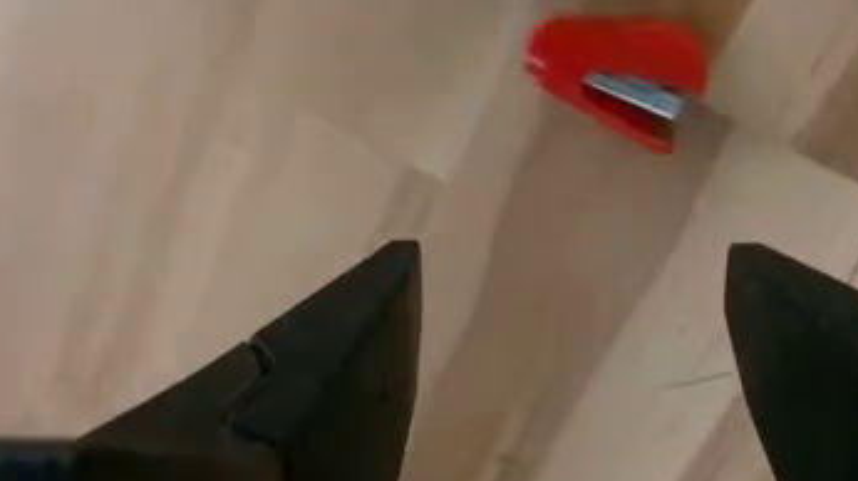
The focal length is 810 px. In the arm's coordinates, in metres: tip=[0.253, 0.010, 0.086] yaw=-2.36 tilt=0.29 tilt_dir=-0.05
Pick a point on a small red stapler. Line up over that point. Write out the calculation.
Small red stapler: at (623, 65)
Going straight down, the gripper lands at: (615, 181)
Gap right in the image ≈ 0.003 m
Gap up in the image ≈ 0.028 m
Image right, in the arm's axes = (cos(yaw), sin(yaw)) = (cos(-2.36), sin(-2.36)) = (-0.710, -0.704)
Image up, in the arm's axes = (-sin(yaw), cos(yaw)) = (0.704, -0.710)
Move = gap right × image right + gap up × image up = 0.003 × (-0.710, -0.704) + 0.028 × (0.704, -0.710) = (0.018, -0.022) m
Target = tip + move = (0.253, 0.010) + (0.018, -0.022) = (0.271, -0.012) m
Distance to move = √(0.018² + (-0.022)²) = 0.028 m
Lined up before moving (within 0.02 m)? 0.028 ≥ 0.02, so no
